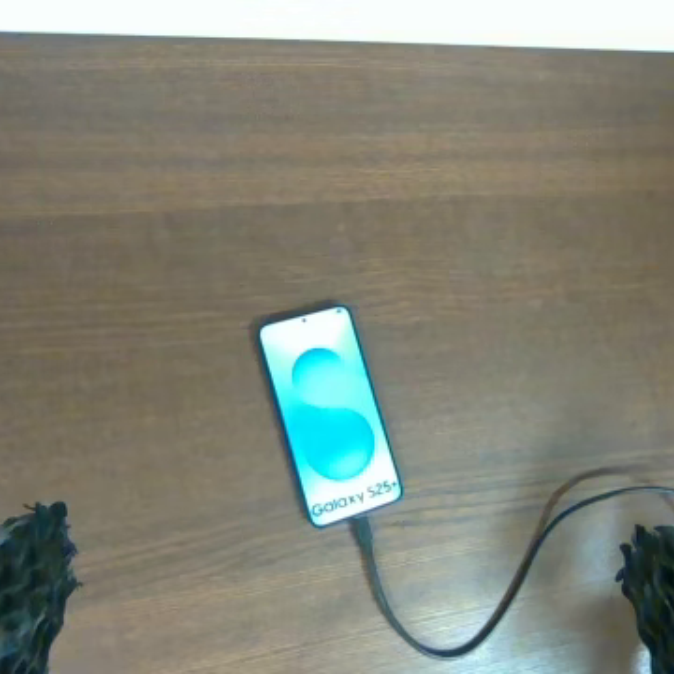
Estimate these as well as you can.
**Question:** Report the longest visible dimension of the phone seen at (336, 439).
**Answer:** 159 mm.

